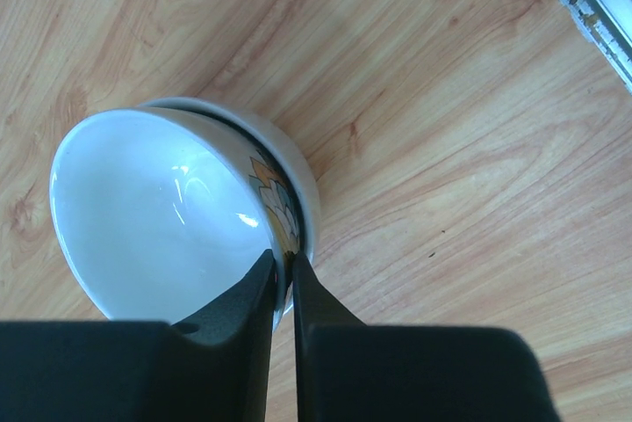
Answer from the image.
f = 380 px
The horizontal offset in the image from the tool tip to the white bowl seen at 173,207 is 2.4 in to the left.
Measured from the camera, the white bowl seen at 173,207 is 7.8 in away.
